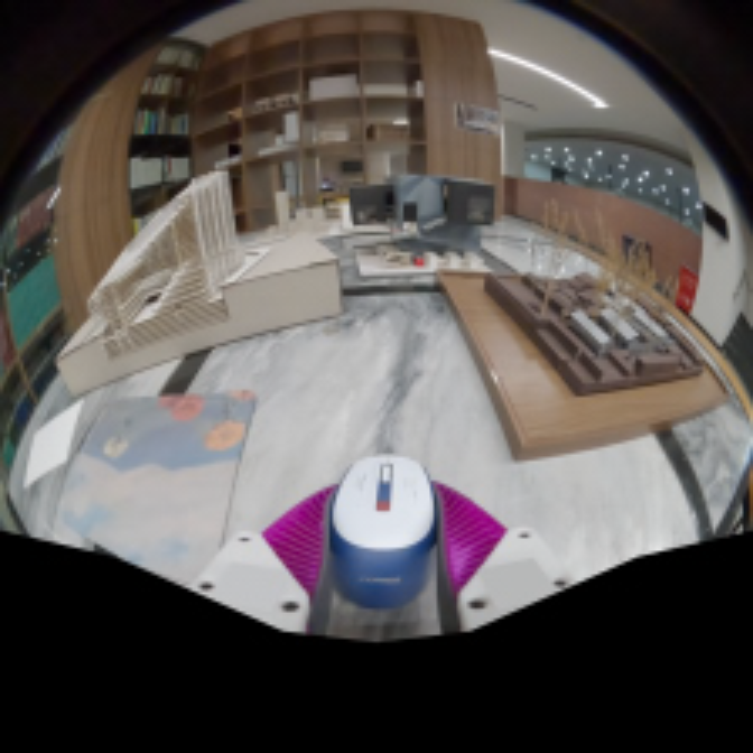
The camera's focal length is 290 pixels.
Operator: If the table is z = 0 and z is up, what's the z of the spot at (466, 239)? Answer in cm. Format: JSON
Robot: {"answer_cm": 7}
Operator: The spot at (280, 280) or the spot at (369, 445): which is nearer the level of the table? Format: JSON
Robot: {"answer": "spot at (369, 445)"}
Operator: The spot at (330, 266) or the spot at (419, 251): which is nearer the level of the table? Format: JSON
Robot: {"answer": "spot at (419, 251)"}
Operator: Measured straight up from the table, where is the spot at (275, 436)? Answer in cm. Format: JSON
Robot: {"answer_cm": 0}
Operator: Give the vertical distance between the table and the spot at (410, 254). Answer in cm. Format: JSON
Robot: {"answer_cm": 3}
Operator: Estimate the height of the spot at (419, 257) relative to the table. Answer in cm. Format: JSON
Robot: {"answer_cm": 3}
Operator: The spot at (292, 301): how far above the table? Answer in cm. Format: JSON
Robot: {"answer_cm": 4}
